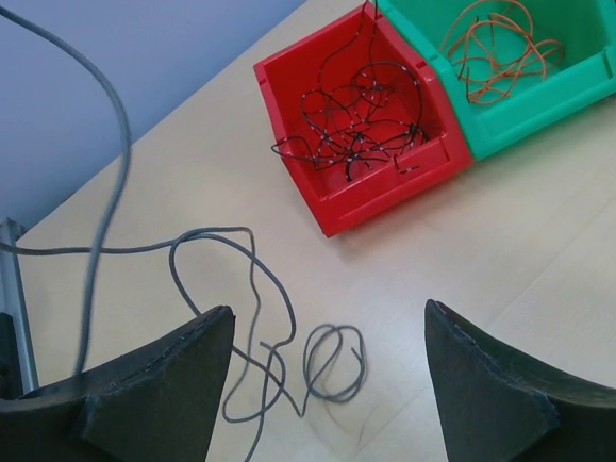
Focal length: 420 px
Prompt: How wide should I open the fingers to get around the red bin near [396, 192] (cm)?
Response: 12.0 cm.

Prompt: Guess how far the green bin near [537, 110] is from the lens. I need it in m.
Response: 0.287 m.

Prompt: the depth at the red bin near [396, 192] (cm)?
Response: 30.1 cm.

